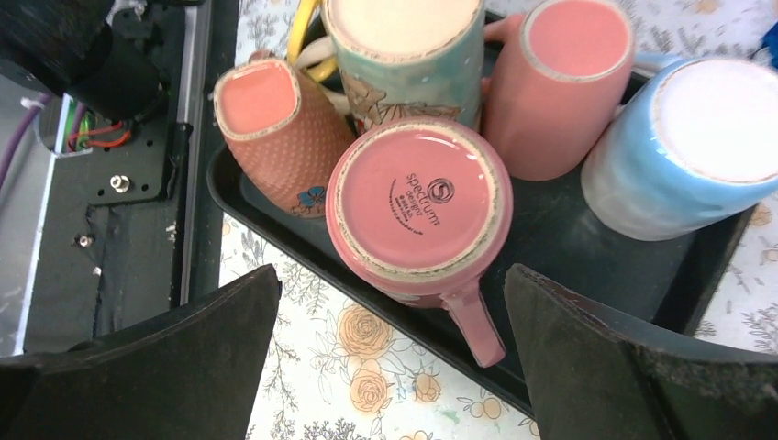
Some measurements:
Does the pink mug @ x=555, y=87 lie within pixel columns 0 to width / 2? No.
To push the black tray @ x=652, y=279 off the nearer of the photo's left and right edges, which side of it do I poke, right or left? Left.
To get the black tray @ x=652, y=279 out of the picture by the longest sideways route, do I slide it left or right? Left.
